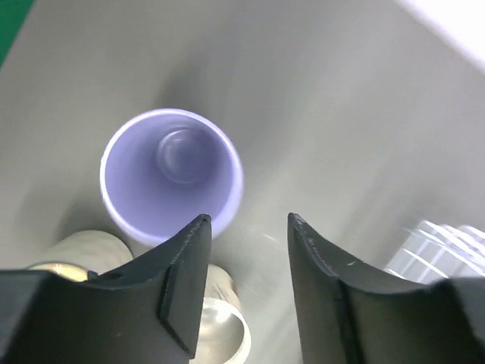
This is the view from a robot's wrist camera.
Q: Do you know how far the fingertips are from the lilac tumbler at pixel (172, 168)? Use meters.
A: 0.191
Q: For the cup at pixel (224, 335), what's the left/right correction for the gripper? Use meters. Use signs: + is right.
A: -0.023
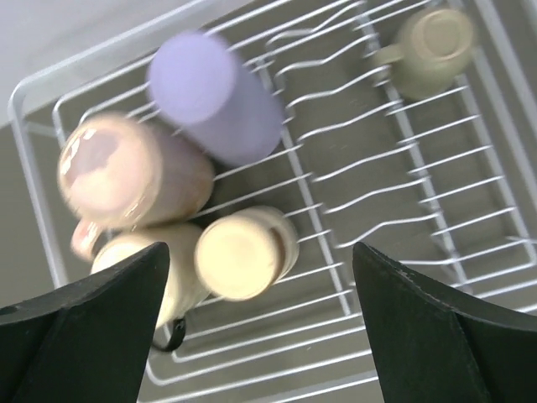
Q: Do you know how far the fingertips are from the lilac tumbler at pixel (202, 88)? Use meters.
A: 0.115
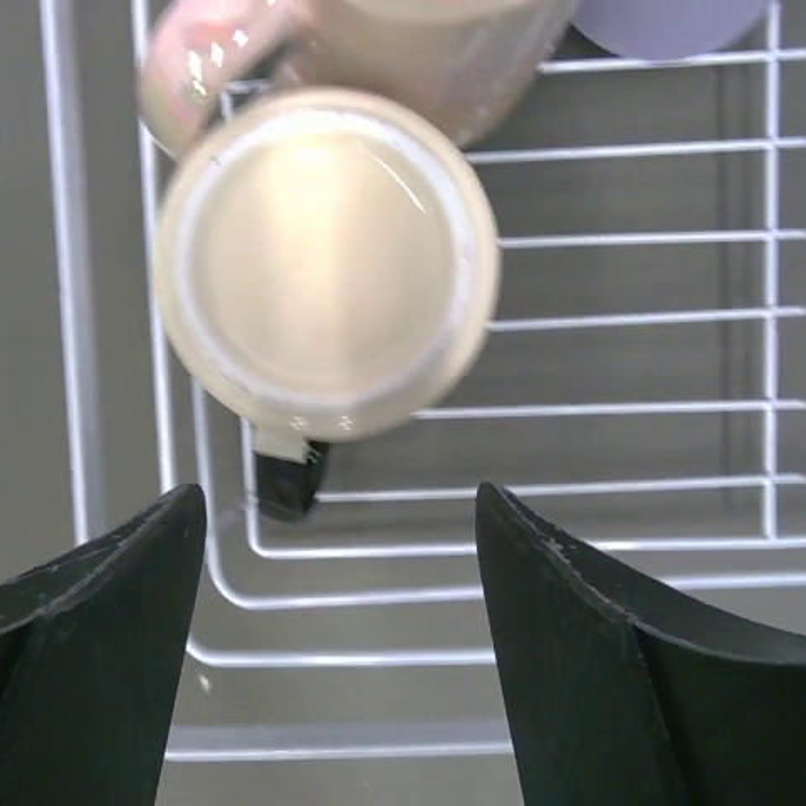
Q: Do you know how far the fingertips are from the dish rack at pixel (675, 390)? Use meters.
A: 0.168
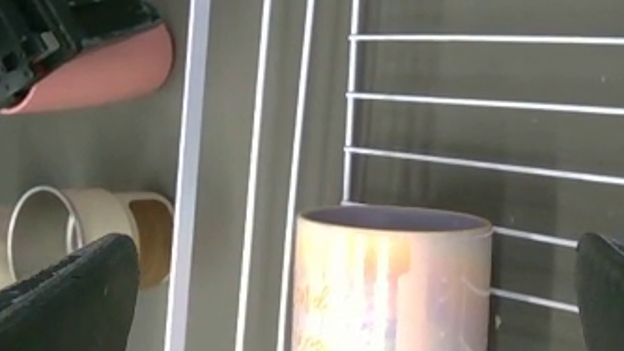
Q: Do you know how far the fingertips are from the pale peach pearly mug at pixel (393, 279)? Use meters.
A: 0.136
